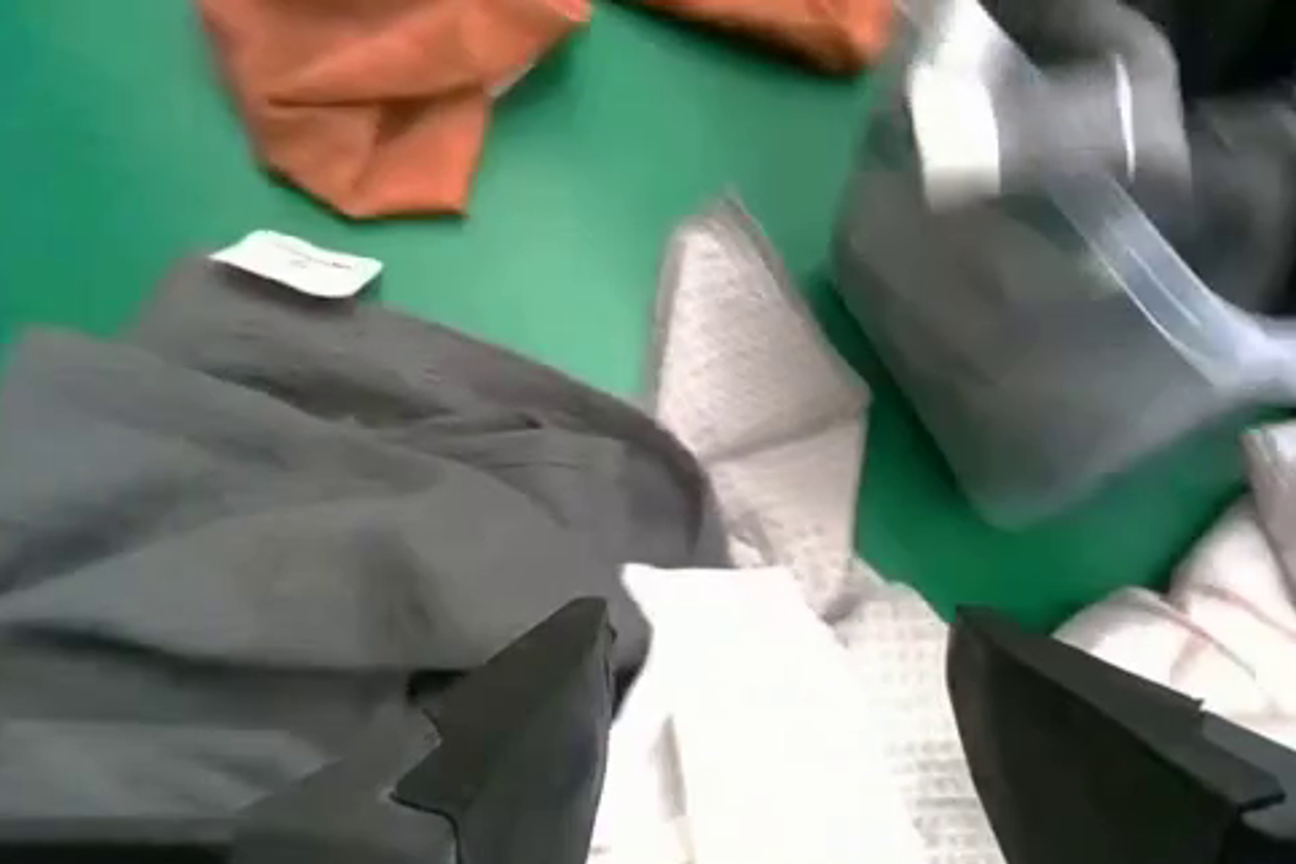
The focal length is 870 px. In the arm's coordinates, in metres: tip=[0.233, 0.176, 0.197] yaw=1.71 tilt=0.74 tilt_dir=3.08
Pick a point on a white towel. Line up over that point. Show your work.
White towel: pixel (752, 779)
Spot straight below the gripper: (645, 734)
Error right in the image: about 0.029 m
Error up in the image: about -0.013 m
Image right, in the arm's axes = (cos(yaw), sin(yaw)) = (cos(1.71), sin(1.71)) = (-0.139, 0.990)
Image up, in the arm's axes = (-sin(yaw), cos(yaw)) = (-0.990, -0.139)
Move = error right * image right + error up * image up = 0.029 * (-0.139, 0.990) + (-0.013) * (-0.990, -0.139) = (0.009, 0.031) m
Target = tip + move = (0.233, 0.176) + (0.009, 0.031) = (0.242, 0.207) m
Length of the move = sqrt(0.009^2 + 0.031^2) = 0.032 m
Already lined up (within 0.02 m)? 0.032 >= 0.02, so no
